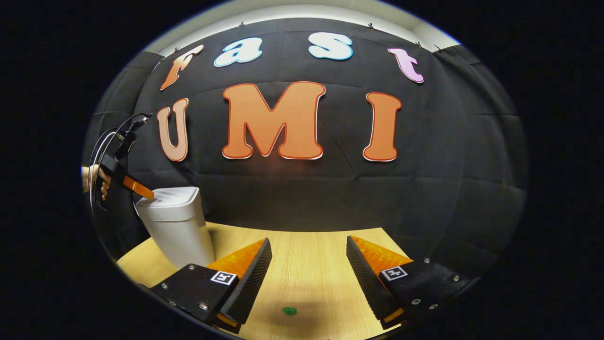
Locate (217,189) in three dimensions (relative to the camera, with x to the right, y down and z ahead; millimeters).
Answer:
(-357, 74, 560)

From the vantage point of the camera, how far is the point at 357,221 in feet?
2.059

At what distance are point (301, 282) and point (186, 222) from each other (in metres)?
0.378

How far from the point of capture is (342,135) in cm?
51.5

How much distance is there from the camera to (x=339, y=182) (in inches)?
22.31

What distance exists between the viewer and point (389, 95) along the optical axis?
0.466m

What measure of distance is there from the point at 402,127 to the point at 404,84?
241mm

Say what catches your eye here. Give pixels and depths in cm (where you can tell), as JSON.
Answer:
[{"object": "white garbage bin", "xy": [177, 231]}, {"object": "bench", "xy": [306, 264], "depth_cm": 43.2}]

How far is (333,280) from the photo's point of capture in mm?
347

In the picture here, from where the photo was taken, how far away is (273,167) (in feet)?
1.777

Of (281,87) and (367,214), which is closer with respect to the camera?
(281,87)

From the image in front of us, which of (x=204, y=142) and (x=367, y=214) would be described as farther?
(x=367, y=214)

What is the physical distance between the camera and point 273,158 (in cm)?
53.2

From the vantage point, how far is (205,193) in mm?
552

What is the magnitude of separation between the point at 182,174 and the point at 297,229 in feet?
1.946

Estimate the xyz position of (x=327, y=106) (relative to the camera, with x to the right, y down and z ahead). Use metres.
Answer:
(0.087, -0.272, 0.481)

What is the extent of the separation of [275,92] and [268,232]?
0.653m
